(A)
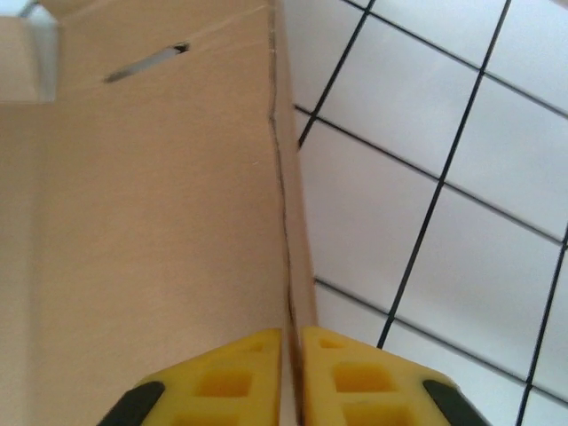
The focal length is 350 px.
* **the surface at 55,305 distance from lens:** 19.4 centimeters
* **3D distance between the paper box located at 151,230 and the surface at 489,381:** 22.9 centimeters
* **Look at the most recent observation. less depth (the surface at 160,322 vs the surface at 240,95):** the surface at 160,322
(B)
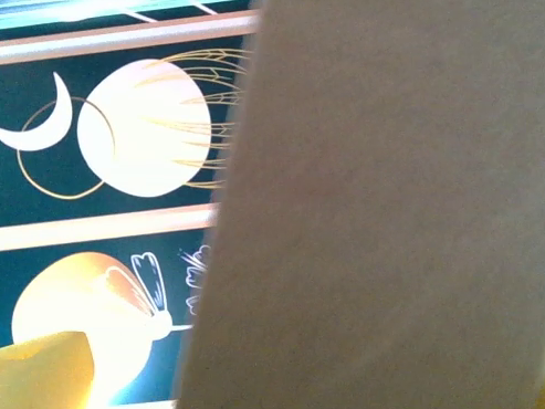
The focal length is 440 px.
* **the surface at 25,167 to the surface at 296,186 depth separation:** 74.9 centimeters
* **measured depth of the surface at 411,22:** 6.1 centimeters
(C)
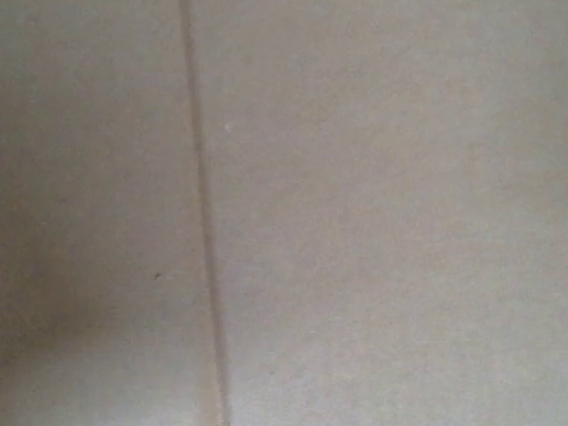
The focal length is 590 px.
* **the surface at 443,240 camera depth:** 17.6 centimeters
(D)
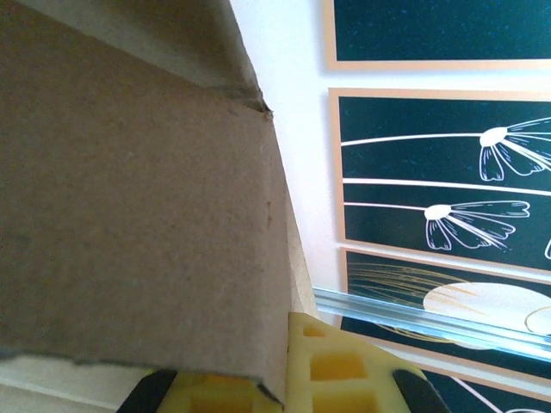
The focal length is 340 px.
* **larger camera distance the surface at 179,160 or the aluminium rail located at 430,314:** the aluminium rail located at 430,314
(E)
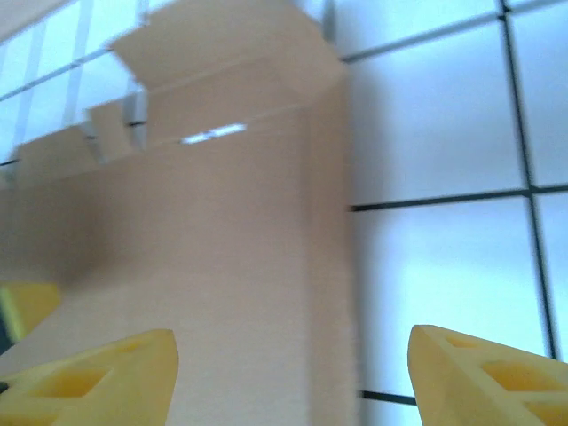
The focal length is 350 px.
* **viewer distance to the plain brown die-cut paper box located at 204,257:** 25.0 centimeters
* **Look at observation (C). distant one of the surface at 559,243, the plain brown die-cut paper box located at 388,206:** the surface at 559,243
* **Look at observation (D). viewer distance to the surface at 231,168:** 7.1 centimeters
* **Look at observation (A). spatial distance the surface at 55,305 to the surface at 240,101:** 16.1 centimeters
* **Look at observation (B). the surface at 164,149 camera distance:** 80.3 centimeters
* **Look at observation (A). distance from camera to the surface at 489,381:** 21.9 centimeters
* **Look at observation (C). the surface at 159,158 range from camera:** 13.4 centimeters
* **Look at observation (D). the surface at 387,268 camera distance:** 66.3 centimeters
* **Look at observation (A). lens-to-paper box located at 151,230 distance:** 20.4 centimeters
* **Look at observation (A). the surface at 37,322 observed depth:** 19.2 centimeters
